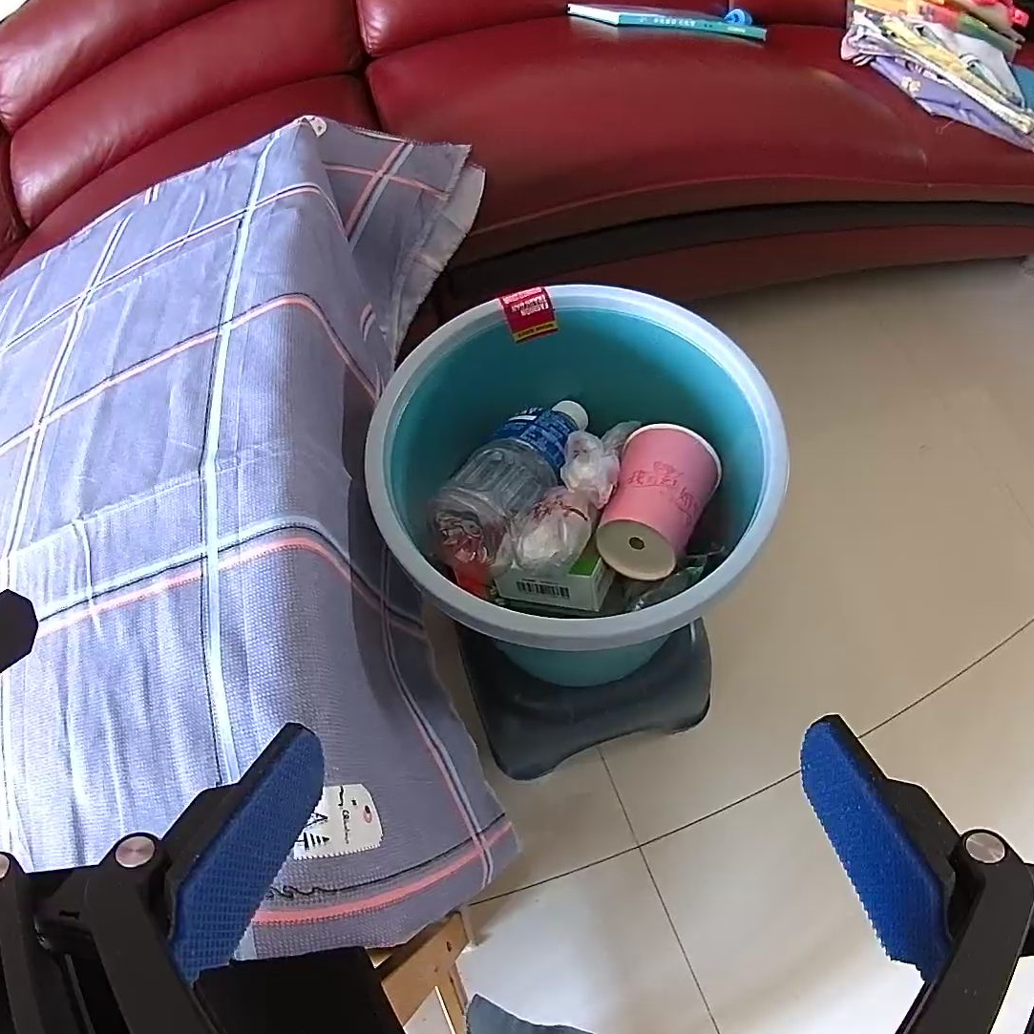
Which would use up more space in a suitcase: the teal bin at pixel column 631, row 354 or the pink cup? the teal bin
Suppose the teal bin at pixel column 631, row 354 gets the label 'smaller item' and the pink cup gets 'larger item'. Is that labeling mistaken? yes
